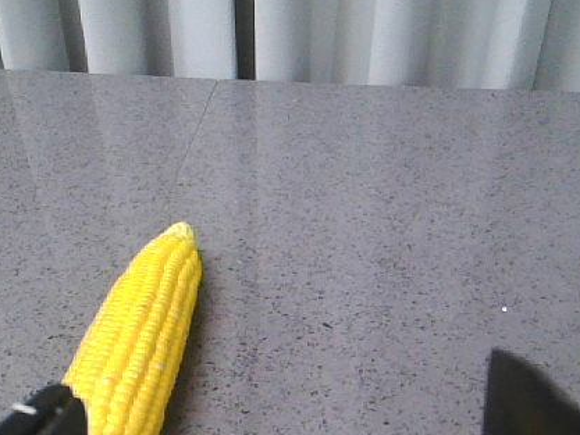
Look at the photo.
pixel 155,427/pixel 216,129 closer to camera = pixel 155,427
closer: pixel 473,261 or pixel 132,111 = pixel 473,261
pixel 345,100 or pixel 342,353 farther away = pixel 345,100
pixel 273,268 depth value (cm) = 44
